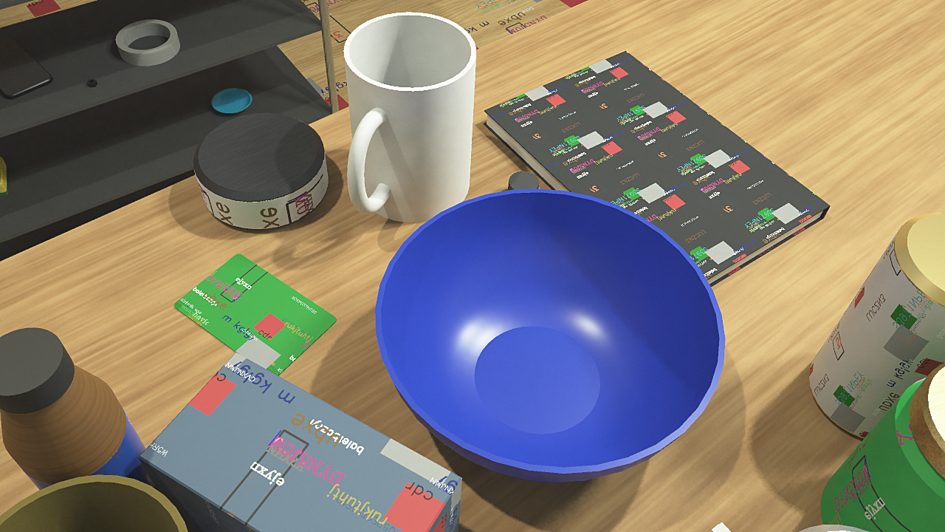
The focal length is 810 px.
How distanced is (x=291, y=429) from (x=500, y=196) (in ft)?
0.611

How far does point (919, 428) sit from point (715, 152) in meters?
0.288

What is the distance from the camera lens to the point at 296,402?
36.4cm

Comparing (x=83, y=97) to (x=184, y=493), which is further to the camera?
(x=83, y=97)

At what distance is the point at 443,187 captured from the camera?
0.527 meters

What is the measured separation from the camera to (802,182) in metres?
0.584

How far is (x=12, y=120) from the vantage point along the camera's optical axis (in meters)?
1.218

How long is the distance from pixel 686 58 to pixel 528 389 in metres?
0.360

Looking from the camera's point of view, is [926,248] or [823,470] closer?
[926,248]

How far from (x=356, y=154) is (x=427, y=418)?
16.8 cm

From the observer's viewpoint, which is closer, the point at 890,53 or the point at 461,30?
the point at 461,30

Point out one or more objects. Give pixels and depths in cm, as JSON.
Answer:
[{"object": "bottle", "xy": [61, 414], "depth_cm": 30.9}, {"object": "book", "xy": [657, 162], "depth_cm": 57.2}]

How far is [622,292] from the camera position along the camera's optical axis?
479mm

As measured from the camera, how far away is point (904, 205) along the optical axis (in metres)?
0.573

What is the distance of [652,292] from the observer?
0.467 meters

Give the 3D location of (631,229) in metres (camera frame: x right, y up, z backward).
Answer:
(0.092, 0.021, -0.466)

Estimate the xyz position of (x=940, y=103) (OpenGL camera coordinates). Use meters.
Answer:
(0.377, 0.131, -0.651)

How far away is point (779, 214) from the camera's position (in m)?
0.543
